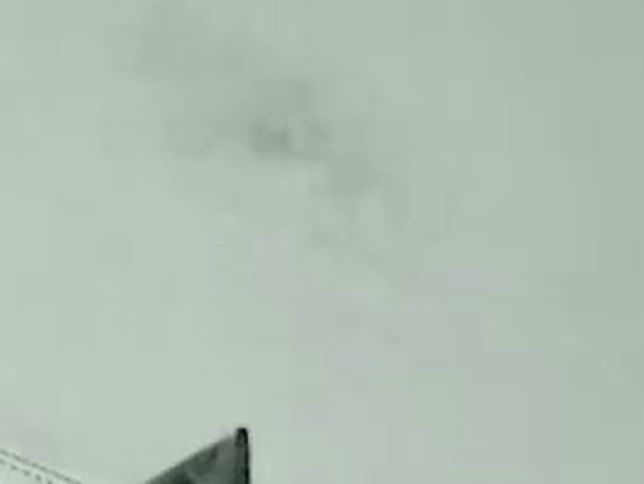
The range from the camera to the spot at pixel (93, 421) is 64 cm.
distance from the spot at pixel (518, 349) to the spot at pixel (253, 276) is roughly 14 cm
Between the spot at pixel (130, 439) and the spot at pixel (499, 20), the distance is 32 cm.
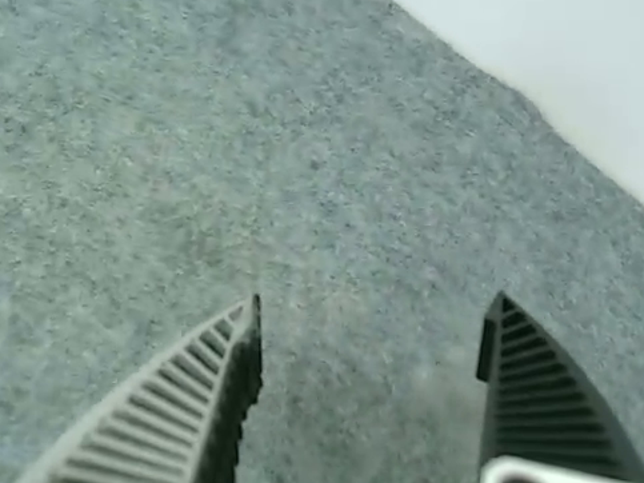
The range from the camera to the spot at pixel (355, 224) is 25 cm.
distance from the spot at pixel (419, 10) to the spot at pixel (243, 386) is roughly 28 cm
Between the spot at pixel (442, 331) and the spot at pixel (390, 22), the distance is 17 cm.
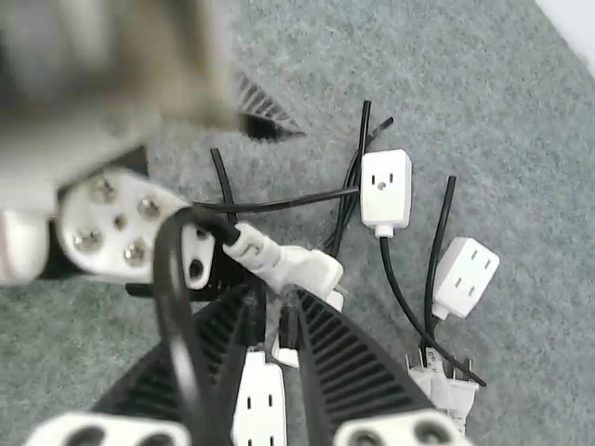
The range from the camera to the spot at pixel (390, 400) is 8 cm.
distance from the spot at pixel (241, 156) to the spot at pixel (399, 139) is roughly 12 cm
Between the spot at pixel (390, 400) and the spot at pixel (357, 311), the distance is 19 cm.
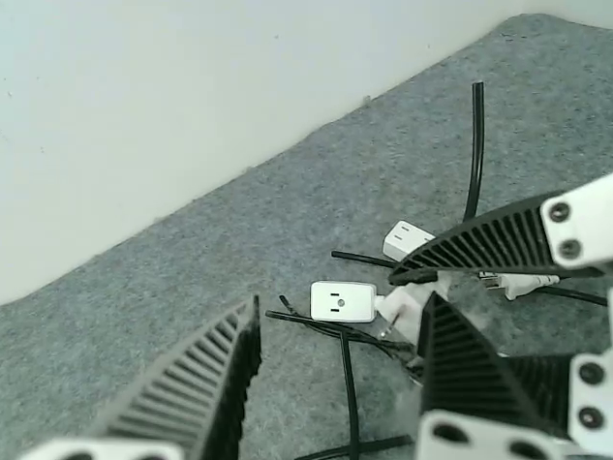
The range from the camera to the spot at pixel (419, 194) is 44 cm.
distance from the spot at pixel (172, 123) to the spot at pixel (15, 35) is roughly 15 cm
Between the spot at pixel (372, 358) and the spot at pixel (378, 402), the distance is 3 cm.
